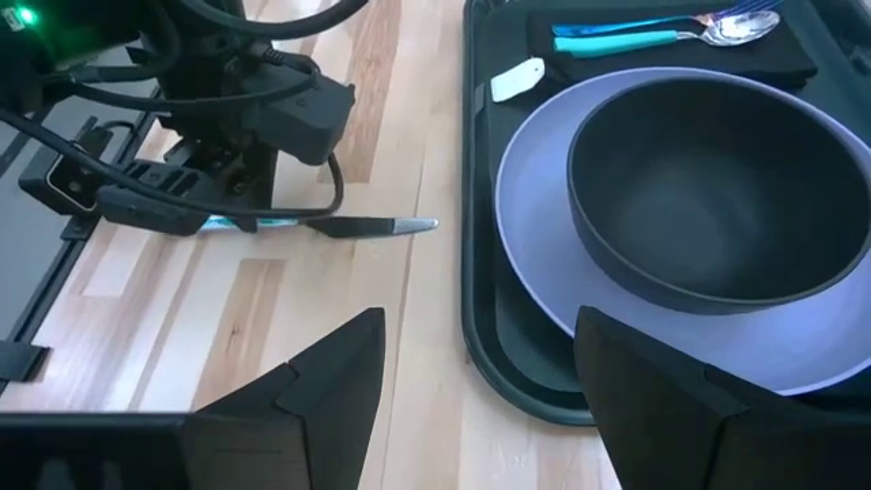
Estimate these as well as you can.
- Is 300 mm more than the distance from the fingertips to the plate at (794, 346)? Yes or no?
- yes
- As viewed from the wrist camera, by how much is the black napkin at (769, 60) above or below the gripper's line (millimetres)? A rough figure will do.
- Jog 75 mm up.
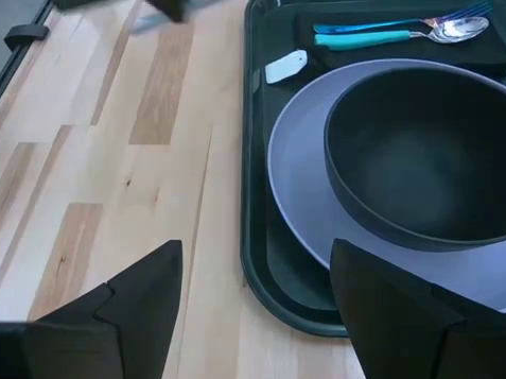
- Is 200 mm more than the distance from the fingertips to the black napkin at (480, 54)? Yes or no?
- no
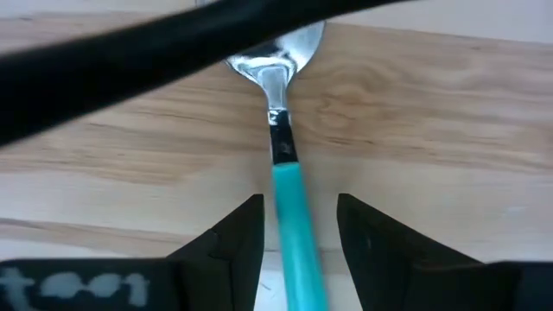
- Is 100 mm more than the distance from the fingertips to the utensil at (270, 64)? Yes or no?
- yes
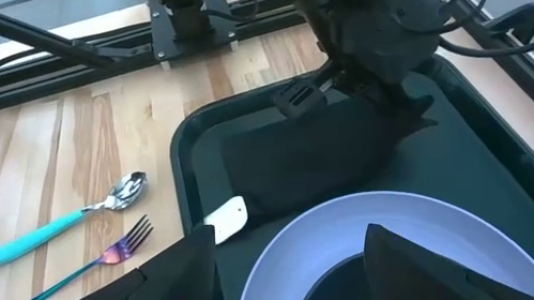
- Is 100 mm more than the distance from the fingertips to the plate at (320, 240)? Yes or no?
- no
